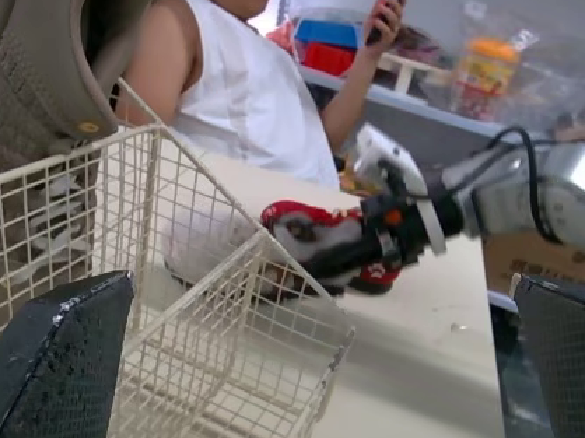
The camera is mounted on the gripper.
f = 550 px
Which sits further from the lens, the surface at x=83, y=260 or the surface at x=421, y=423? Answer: It would be the surface at x=421, y=423.
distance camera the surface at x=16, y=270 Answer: It's 25.9 cm away.
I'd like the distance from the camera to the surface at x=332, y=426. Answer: I'd say 38.0 cm.
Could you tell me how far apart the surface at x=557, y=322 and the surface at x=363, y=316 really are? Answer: Somewhere around 42.9 cm.
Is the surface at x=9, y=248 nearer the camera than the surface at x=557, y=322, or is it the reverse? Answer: Closer: the surface at x=557, y=322
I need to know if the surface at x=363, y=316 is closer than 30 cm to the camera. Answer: Nope
